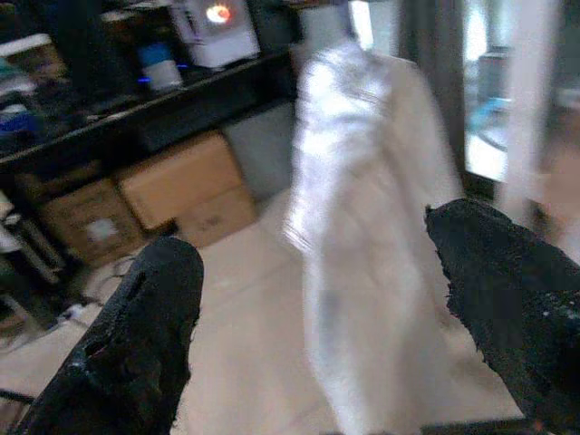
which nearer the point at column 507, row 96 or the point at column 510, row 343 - The point at column 510, row 343.
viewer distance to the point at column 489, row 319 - 7.3 centimeters.
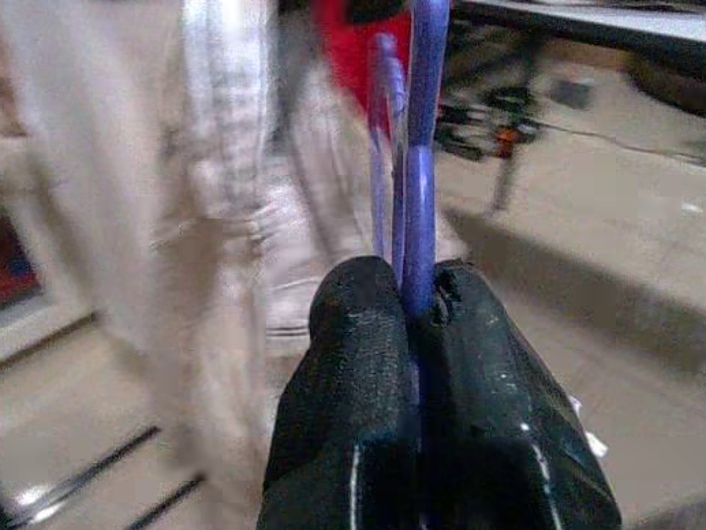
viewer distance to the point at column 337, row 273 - 8.5 centimeters.
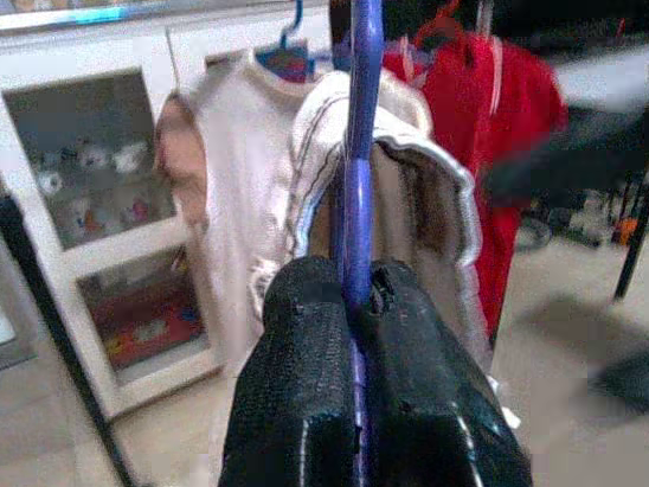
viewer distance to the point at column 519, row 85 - 68.0 centimeters.
